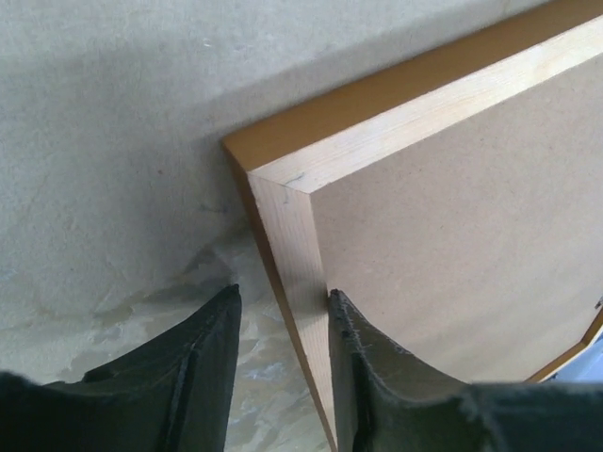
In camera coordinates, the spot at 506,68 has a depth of 0.118 m.
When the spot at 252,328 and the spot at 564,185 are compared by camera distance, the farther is the spot at 564,185.
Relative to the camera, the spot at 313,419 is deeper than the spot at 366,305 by 0.073 m.
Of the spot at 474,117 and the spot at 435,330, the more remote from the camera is the spot at 435,330.
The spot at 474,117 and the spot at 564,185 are 0.101 m apart.
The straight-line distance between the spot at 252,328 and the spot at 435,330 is 0.125 m.
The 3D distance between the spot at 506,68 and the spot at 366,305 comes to 0.109 m.
